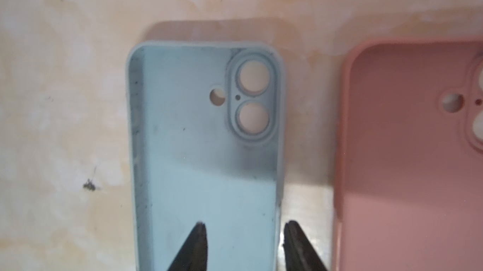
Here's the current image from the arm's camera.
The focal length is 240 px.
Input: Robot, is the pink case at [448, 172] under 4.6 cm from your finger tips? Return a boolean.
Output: false
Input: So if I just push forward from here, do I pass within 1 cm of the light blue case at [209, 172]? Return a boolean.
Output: false
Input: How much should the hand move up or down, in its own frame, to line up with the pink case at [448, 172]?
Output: up 2.1 cm
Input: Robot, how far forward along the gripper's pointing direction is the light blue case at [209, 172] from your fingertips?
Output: about 2.7 cm
